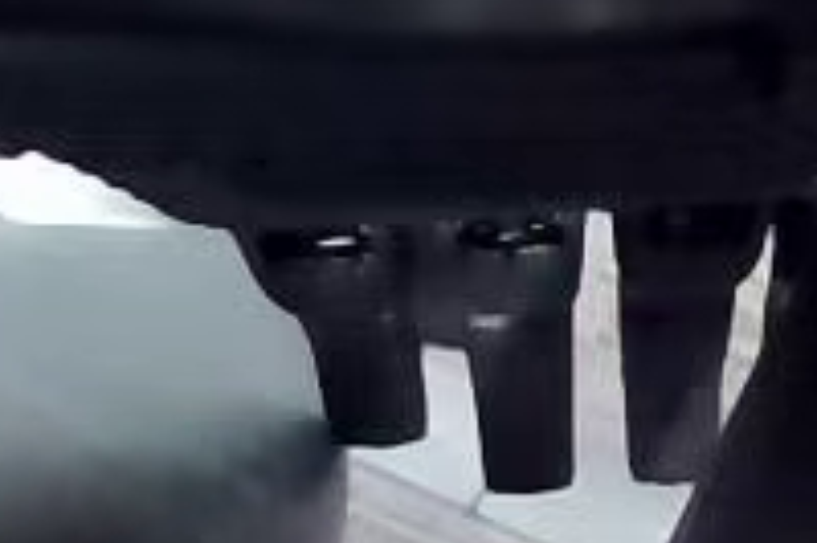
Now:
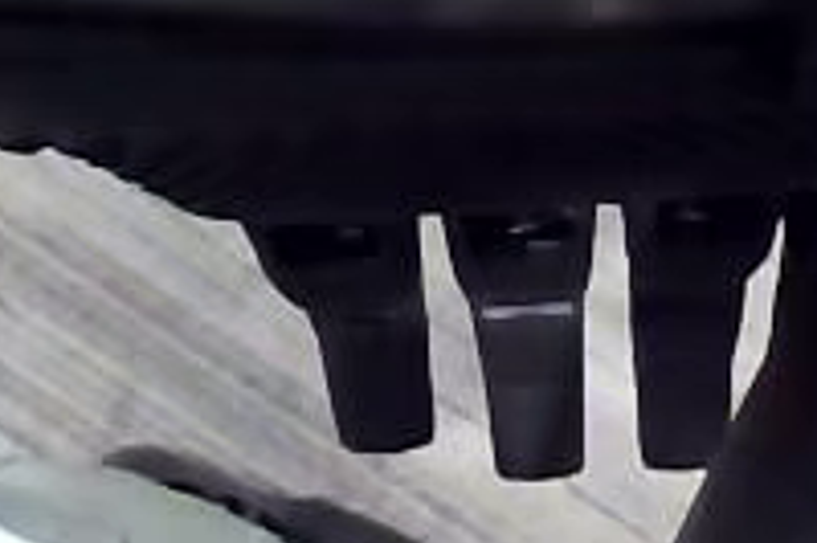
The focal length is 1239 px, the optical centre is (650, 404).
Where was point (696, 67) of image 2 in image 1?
on the gripper
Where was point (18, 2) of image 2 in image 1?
on the gripper
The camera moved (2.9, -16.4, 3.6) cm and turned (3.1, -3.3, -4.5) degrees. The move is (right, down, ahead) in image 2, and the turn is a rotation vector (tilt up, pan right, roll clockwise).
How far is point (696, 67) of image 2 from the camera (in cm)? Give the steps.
Match in image 1: it moves with the camera, so can't triangulate
Depth by eye ≈ 7.2 cm
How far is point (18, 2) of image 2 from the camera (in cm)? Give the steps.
Match in image 1: it moves with the camera, so can't triangulate
Depth by eye ≈ 6.6 cm
